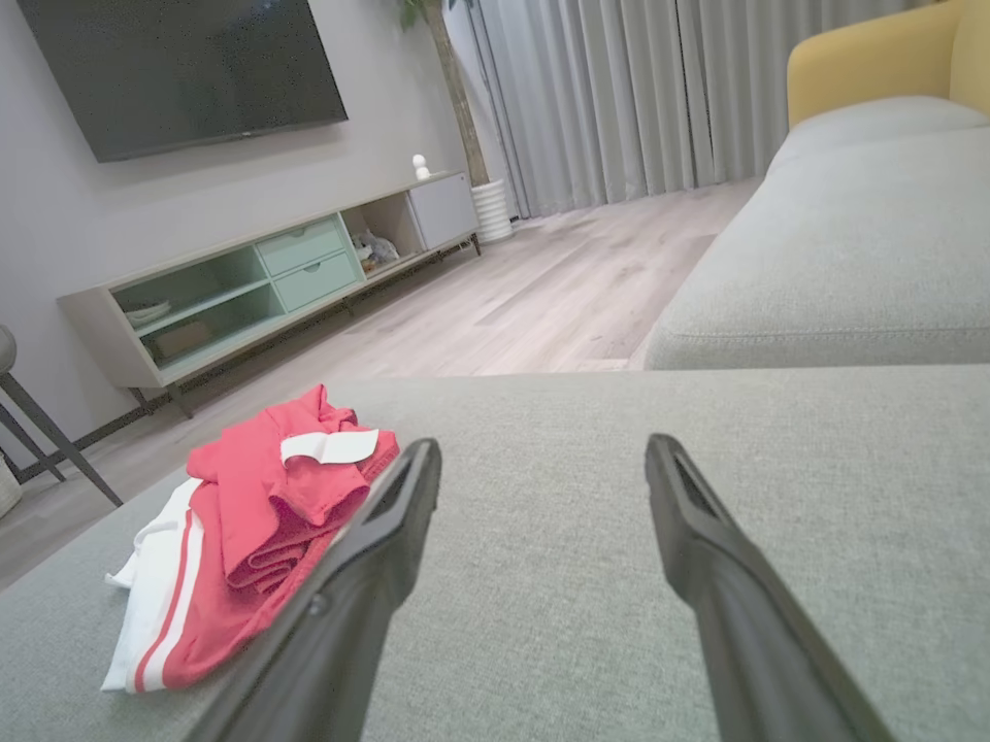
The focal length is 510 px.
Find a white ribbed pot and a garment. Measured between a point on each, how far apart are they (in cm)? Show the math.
White ribbed pot: at (487, 194), depth ≈ 316.3 cm
Garment: at (258, 521), depth ≈ 27.5 cm
Gap in the image plane ≈ 143.1 cm
Depth gap = 316.3 − 27.5 = 288.8 cm
Distance = √(gap in the image plane² + depth gap²) = √(143.1² + 288.8²) = 322.3 cm
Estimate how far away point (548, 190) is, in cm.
380.0
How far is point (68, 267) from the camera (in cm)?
167.1
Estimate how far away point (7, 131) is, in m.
1.51
